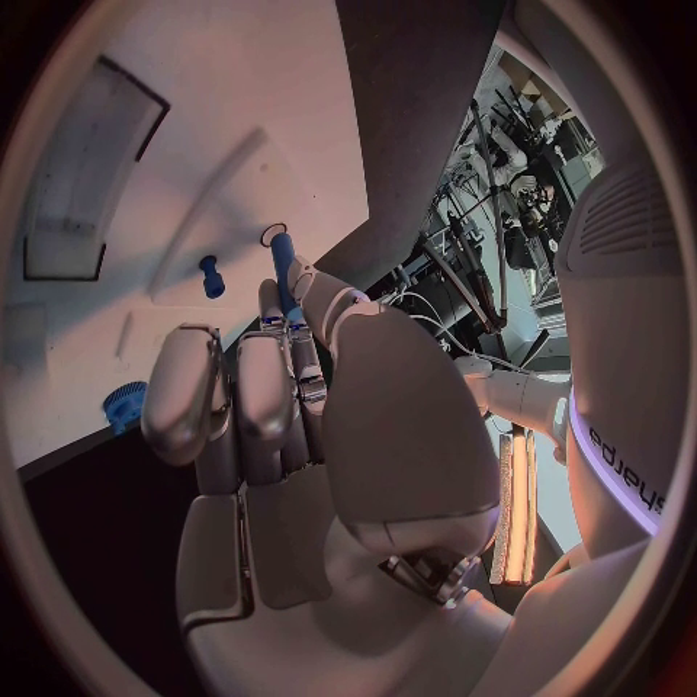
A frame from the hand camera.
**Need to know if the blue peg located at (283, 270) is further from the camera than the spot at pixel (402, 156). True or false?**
false

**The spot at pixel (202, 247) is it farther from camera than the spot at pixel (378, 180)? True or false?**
false

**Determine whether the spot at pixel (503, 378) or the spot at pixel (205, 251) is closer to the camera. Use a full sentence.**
When the spot at pixel (503, 378) and the spot at pixel (205, 251) are compared by distance to the camera, the closer is the spot at pixel (205, 251).

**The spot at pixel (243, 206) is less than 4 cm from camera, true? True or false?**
false

